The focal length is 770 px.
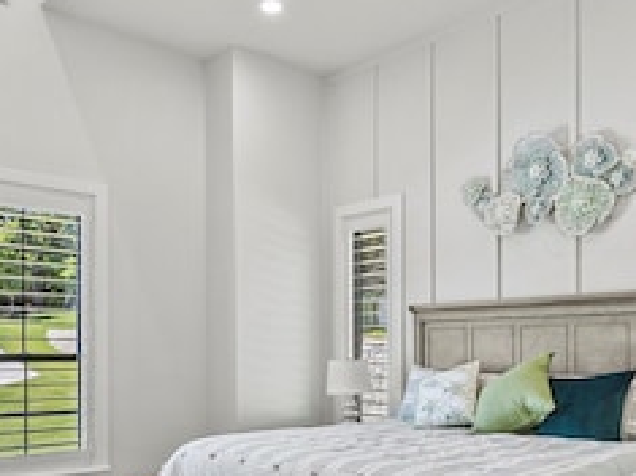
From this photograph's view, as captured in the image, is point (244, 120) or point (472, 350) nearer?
point (472, 350)

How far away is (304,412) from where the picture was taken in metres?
5.66

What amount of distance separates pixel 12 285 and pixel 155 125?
1.54m

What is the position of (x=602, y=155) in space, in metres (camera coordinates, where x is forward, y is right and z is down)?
(4.21, 1.54, -0.42)

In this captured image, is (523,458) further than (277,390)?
No

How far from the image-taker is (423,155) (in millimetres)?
5287

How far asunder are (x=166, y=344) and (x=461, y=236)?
215cm

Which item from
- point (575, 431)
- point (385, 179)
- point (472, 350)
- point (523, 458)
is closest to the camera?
point (523, 458)

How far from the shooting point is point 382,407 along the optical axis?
17.3 ft

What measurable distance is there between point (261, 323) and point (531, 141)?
222 centimetres

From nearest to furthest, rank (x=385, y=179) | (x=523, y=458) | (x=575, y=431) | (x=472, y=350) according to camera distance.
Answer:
(x=523, y=458), (x=575, y=431), (x=472, y=350), (x=385, y=179)

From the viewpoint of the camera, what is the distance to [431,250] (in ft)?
16.8

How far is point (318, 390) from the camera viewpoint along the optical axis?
18.9ft

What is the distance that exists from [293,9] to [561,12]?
161 centimetres

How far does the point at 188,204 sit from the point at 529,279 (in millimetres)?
2474

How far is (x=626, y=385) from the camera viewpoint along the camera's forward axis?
144 inches

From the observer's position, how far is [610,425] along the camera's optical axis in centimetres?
352

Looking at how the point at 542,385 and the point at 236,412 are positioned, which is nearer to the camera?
the point at 542,385

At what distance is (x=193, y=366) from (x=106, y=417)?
0.75m

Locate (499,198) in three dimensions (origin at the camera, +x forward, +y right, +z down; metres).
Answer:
(4.69, 1.10, -0.21)

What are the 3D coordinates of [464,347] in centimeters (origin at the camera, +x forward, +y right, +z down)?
(473, 92, 70)

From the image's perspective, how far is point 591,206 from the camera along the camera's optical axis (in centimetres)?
422

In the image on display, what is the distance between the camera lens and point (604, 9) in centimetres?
438
